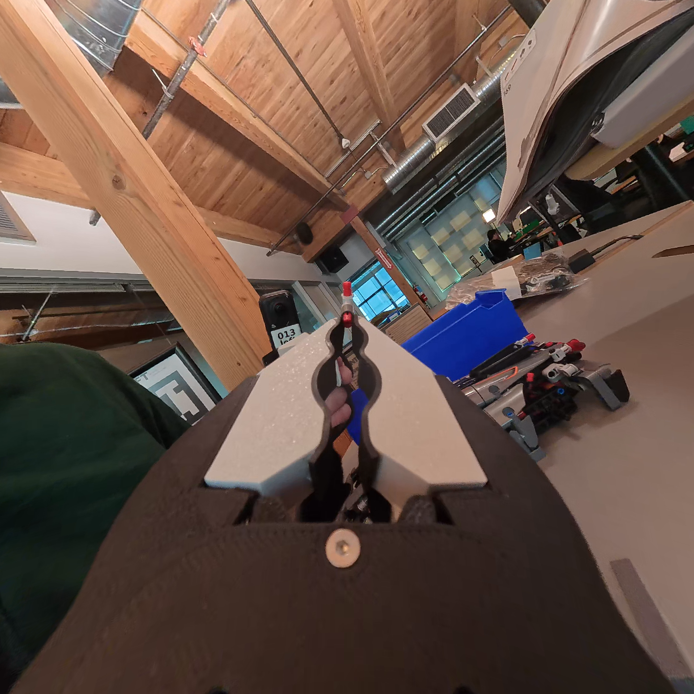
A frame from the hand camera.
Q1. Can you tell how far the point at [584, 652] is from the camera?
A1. 3.9 cm

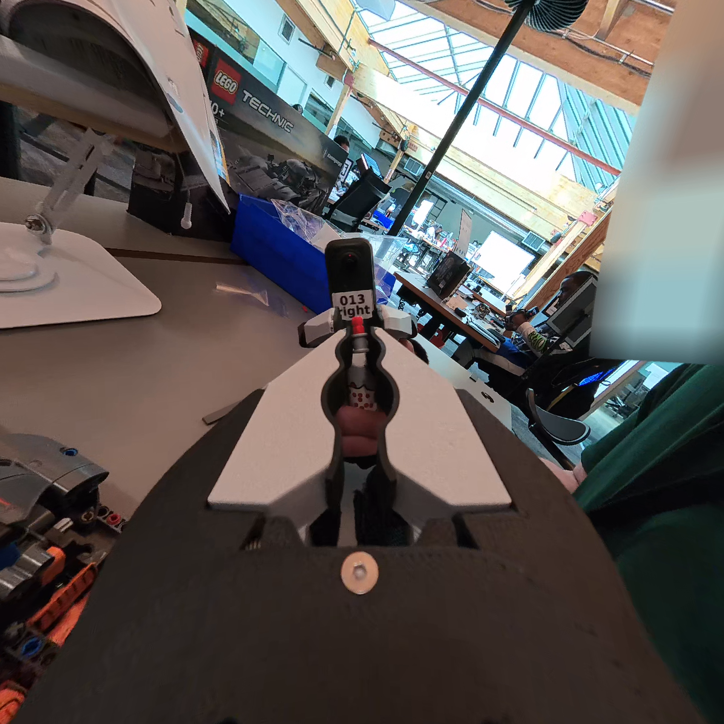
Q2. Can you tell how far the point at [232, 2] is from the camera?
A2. 473.2 cm

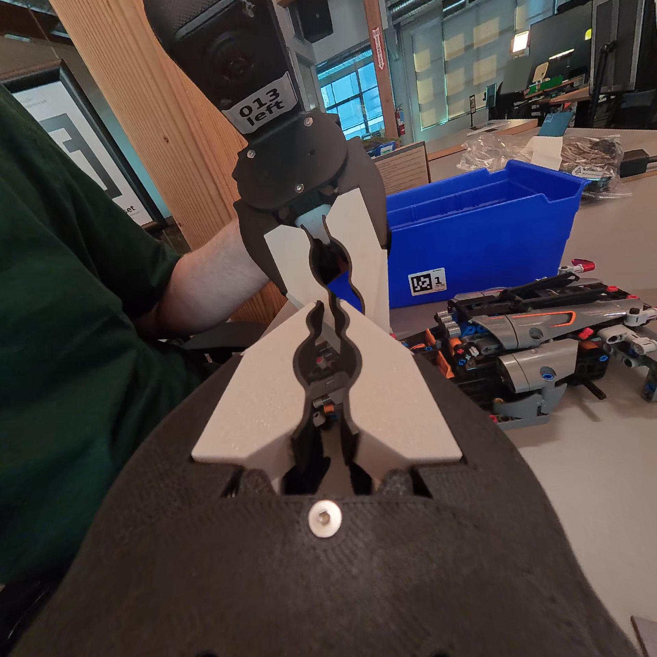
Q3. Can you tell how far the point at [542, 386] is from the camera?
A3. 16.8 cm

